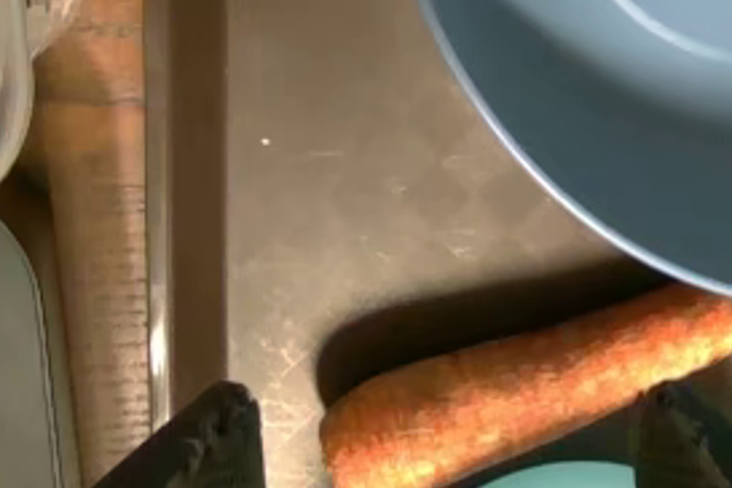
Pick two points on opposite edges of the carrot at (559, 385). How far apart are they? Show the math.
True size ≈ 2.2 cm
Edge pixels: (541, 330), (574, 429)
Size in pixels = √((574 − 541)² + (429 − 330)²) = 104 px
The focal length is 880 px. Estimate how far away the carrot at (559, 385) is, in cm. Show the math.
Depth = focal length × true size / size in pixels = 880 × 2.2 / 104 = 18.6 cm
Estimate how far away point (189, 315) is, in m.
0.20
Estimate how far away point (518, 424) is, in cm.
18.6
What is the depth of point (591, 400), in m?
0.19
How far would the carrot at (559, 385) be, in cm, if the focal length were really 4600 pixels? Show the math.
Depth = focal length × true size / size in pixels = 4600 × 2.2 / 104 = 97.3 cm
